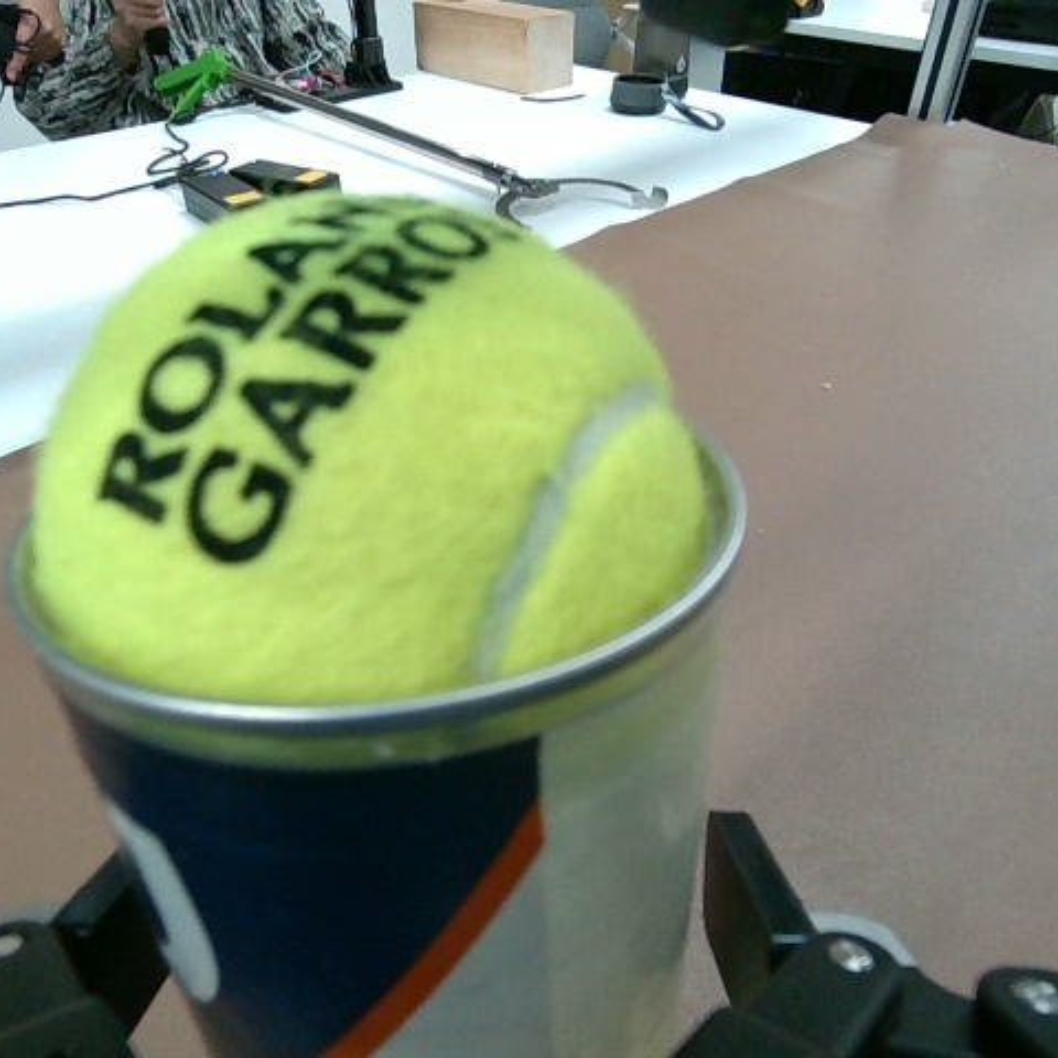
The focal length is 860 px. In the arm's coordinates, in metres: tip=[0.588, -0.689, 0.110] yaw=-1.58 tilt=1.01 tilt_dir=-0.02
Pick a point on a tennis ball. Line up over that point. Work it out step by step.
Tennis ball: at (366, 452)
Where the gripper would land: (455, 861)
Offset right in the picture ≈ -0.003 m
Offset up in the picture ≈ -0.023 m, ignoring height (the point only appears above the landing spot because of the viewpoint)
Picture right, in the arm's axes = (cos(yaw), sin(yaw)) = (cos(-1.58), sin(-1.58)) = (-0.009, -1.000)
Picture up, in the arm's axes = (-sin(yaw), cos(yaw)) = (1.000, -0.009)
Move = offset right × picture right + offset up × picture up = -0.003 × (-0.009, -1.000) + (-0.023) × (1.000, -0.009) = (-0.023, 0.003) m
New position = tip + move = (0.588, -0.689) + (-0.023, 0.003) = (0.565, -0.686) m
Distance to move = √((-0.023)² + 0.003²) = 0.023 m
Lined up before the move (within 0.02 m)? 0.023 ≥ 0.02, so no
